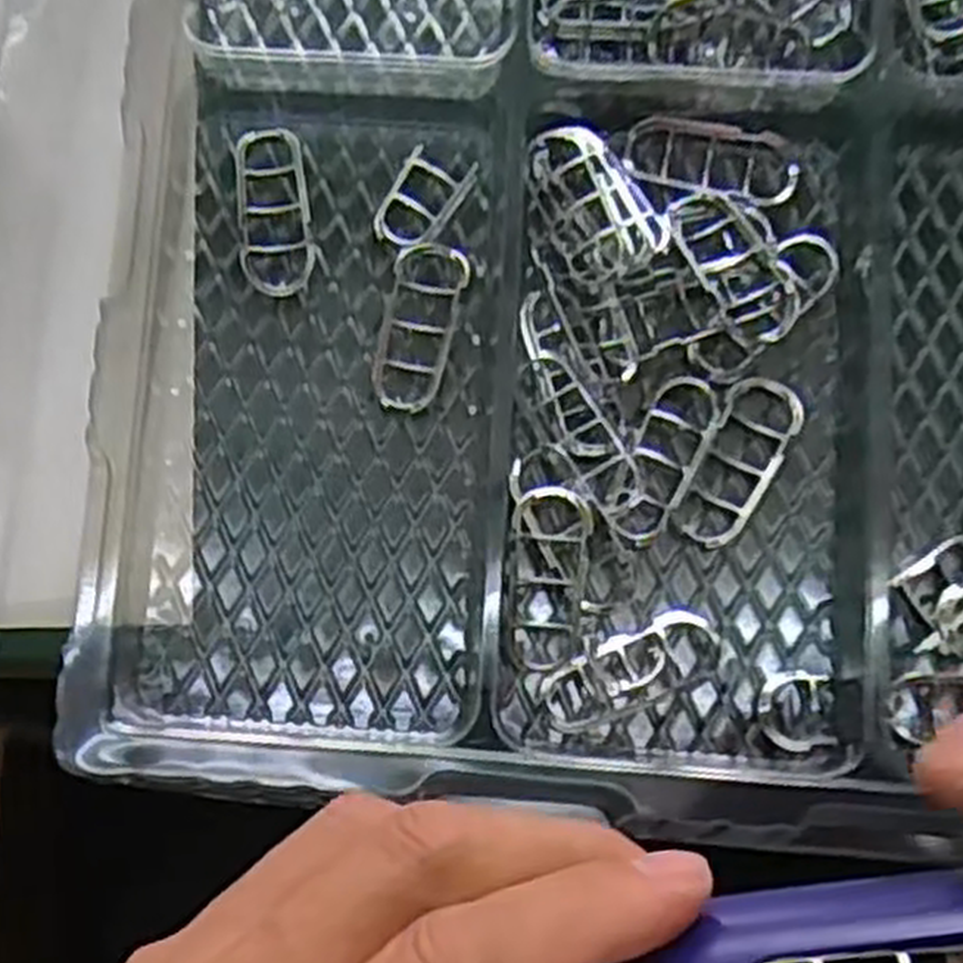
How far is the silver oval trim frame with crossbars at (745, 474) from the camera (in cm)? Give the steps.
Opposite edges: (780, 382), (698, 546)
Actual size ≈ 5.3 cm
Apparent size = √((780 - 698)² + (546 - 382)²) = 183 px
Focal length ≈ 1100 px
Depth = focal length · actual size / apparent size = 1100 · 5.3 / 183 = 31.9 cm
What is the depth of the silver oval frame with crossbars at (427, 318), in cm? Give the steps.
Opposite edges: (438, 242), (400, 414)
Actual size ≈ 5.3 cm
Apparent size = √((438 - 400)² + (414 - 242)²) = 176 px
Depth = focal length · actual size / apparent size = 1100 · 5.3 / 176 = 33.1 cm
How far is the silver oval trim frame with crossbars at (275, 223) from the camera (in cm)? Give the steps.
Opposite edges: (264, 129), (283, 299)
Actual size ≈ 5.3 cm
Apparent size = √((283 - 264)² + (299 - 129)²) = 171 px
Depth = focal length · actual size / apparent size = 1100 · 5.3 / 171 = 34.1 cm
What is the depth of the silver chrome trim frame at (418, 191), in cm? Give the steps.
Opposite edges: (376, 240), (477, 163)
Actual size ≈ 3.9 cm
Apparent size = √((477 - 376)² + (240 - 163)²) = 127 px
Depth = focal length · actual size / apparent size = 1100 · 3.9 / 127 = 33.8 cm
